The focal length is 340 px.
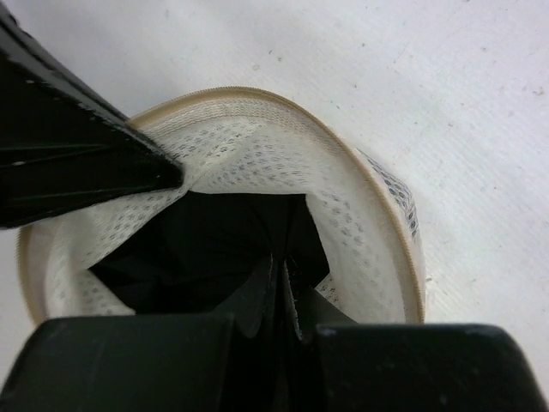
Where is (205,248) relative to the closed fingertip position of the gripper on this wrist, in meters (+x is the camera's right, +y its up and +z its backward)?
(-0.034, 0.000, -0.010)

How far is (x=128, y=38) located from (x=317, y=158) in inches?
7.08

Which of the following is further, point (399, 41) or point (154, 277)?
point (399, 41)

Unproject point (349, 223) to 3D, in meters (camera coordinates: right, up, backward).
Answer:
(0.026, -0.005, -0.130)

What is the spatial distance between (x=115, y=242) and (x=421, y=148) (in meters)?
0.181

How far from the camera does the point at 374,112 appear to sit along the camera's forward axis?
0.214m

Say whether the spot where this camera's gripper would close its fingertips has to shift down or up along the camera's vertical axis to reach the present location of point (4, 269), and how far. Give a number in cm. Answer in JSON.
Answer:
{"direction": "down", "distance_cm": 2.1}

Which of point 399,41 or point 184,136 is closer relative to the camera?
point 184,136

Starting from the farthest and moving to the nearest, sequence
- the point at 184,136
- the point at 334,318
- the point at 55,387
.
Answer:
the point at 184,136 → the point at 334,318 → the point at 55,387

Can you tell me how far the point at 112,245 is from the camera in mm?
150

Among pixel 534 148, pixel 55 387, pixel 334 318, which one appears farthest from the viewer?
pixel 534 148

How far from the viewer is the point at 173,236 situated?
0.532 feet

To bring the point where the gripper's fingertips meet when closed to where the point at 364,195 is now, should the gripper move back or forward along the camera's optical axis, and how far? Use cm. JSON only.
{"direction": "back", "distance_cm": 2.0}

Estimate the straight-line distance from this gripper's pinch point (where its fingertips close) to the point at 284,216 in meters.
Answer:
0.016

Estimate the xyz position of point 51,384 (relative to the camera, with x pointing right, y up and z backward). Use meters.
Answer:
(-0.021, -0.016, -0.031)

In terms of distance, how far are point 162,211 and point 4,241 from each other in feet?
0.487

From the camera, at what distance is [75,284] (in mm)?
142

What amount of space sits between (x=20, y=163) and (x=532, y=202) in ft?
0.859

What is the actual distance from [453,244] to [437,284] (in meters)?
0.027

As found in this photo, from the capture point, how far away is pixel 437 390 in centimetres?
3.0

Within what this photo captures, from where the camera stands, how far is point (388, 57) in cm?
21.4

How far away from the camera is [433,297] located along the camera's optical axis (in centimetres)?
20.6

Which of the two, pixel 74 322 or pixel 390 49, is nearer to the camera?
pixel 74 322

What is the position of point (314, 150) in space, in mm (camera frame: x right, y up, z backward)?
(13, 24, -135)

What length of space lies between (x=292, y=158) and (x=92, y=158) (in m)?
0.078

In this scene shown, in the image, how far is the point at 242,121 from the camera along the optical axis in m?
0.141

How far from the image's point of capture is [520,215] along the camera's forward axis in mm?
204
